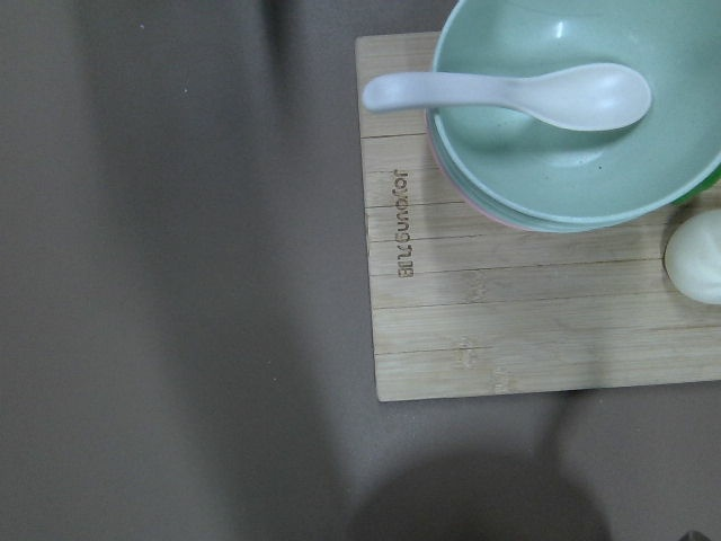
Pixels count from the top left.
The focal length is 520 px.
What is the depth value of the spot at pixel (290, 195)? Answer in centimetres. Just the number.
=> 35.4
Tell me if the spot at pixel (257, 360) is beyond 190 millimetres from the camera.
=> yes
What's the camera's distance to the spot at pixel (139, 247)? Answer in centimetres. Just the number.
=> 35.9
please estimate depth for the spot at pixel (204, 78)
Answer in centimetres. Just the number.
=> 34.8
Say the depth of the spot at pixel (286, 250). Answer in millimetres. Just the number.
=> 358
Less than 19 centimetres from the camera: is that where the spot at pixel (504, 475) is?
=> no
